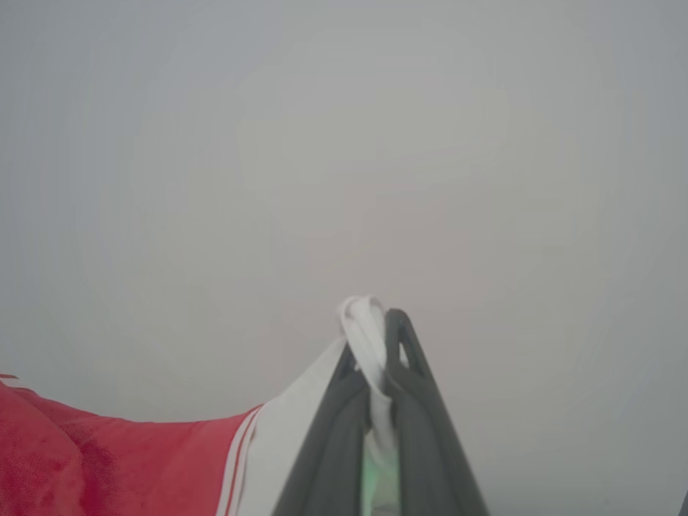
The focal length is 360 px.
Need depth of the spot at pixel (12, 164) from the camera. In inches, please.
21.9 in

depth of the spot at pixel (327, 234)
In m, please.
0.528 m

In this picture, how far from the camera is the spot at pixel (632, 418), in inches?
18.3 in

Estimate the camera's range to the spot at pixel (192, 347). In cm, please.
63.0 cm

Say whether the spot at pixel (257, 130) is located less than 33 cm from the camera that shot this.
no

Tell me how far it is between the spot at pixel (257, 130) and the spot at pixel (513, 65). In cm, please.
33.0 cm

